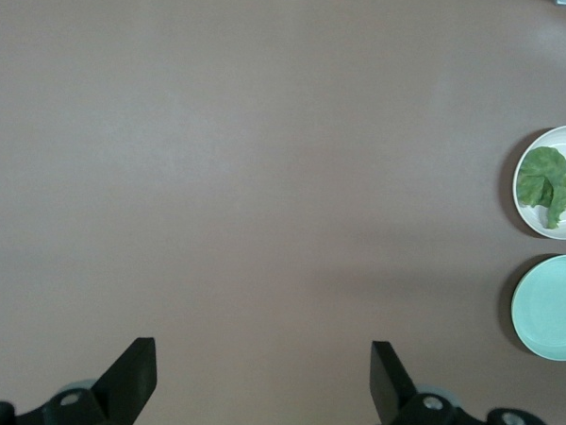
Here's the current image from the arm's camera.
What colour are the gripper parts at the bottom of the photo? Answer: Black
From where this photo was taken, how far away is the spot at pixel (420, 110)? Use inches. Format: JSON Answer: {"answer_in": 25.2}
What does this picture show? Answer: It shows a robot gripper's view of a plain surface with a leaf on a white dish and an empty pale turquoise plate at the right edge.
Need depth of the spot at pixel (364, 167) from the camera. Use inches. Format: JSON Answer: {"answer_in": 25.5}
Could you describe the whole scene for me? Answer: A mostly bare, greyish-beige surface fills the view. At the right edge, a white dish holding a green leaf sits above an empty pale turquoise plate, both partly cut off. Two black gripper fingers reach in from the bottom corners.
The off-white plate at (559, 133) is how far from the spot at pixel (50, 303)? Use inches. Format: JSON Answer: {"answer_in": 37.8}
